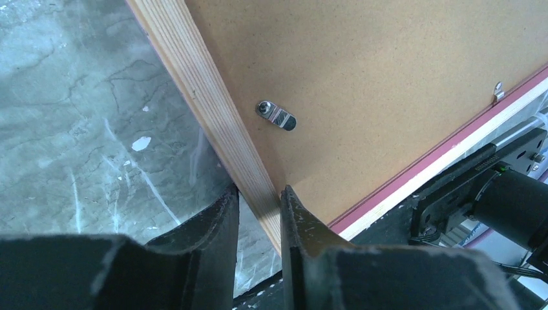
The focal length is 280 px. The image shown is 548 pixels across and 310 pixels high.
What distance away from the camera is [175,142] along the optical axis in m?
0.125

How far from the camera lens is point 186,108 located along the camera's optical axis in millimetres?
121

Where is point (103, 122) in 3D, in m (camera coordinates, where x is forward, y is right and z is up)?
(0.108, -0.066, 0.013)

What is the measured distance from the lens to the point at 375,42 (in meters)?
0.142

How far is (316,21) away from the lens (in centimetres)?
12.2

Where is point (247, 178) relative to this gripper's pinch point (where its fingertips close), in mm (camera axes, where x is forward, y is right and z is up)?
(-12, -7, 7)

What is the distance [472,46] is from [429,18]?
0.174 ft

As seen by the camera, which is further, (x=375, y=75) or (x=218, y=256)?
(x=375, y=75)

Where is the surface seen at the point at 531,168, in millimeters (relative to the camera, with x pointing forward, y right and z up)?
(344, 323, -14)

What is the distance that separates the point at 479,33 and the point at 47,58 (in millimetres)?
230

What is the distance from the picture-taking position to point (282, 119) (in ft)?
0.449

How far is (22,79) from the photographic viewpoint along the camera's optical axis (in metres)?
0.091

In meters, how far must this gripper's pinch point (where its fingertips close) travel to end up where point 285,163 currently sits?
0.019

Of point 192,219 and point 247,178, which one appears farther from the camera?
point 247,178

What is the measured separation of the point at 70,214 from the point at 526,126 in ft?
1.351

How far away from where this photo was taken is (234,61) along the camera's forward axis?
0.377 feet

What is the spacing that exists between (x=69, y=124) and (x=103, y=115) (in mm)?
12

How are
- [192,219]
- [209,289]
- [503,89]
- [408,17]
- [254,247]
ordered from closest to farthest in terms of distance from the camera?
[209,289] < [192,219] < [408,17] < [254,247] < [503,89]

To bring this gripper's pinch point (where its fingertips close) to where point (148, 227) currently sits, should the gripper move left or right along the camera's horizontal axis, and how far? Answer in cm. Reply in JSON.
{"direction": "left", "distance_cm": 5.6}

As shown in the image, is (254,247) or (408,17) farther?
(254,247)

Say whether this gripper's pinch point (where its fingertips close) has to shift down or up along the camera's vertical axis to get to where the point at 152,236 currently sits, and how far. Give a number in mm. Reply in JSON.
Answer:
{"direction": "down", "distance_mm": 23}

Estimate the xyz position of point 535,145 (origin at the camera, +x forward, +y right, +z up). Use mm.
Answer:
(317, 301, 13)

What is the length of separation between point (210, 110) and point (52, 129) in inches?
2.26

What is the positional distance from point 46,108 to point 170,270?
3.50 inches

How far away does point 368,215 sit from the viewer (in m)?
0.204

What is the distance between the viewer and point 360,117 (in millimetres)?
163

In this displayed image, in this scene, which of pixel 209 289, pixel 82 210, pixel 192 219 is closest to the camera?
pixel 209 289
